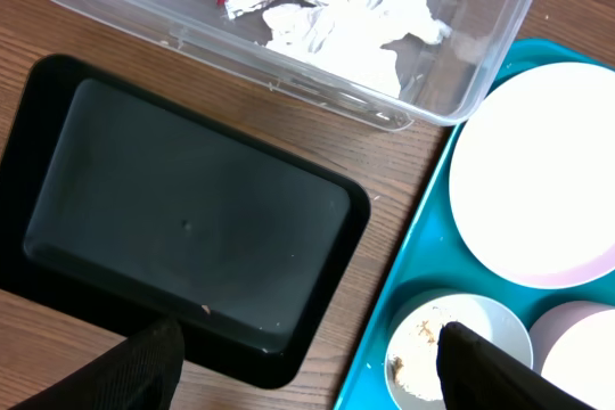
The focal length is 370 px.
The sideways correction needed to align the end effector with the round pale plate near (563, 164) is twenty-two centimetres right.
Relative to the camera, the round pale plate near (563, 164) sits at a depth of thirty-two centimetres.
